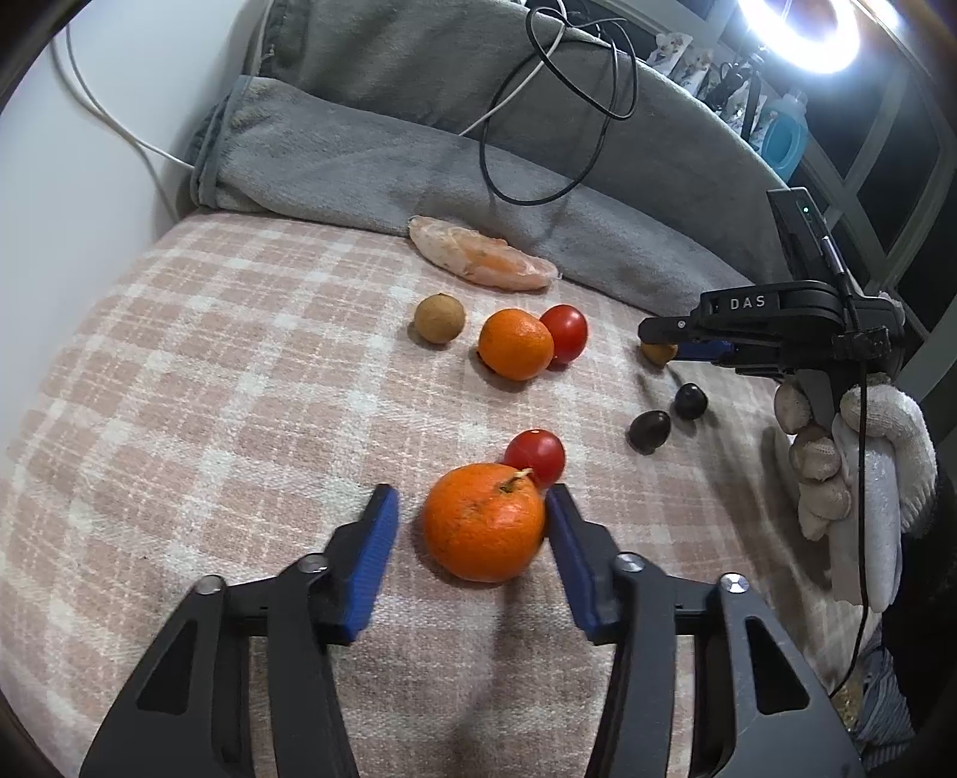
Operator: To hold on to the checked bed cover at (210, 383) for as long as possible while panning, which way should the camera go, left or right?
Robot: Left.
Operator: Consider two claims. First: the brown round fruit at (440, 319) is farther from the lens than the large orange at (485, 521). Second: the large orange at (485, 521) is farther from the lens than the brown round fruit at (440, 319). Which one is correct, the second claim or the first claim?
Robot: The first claim.
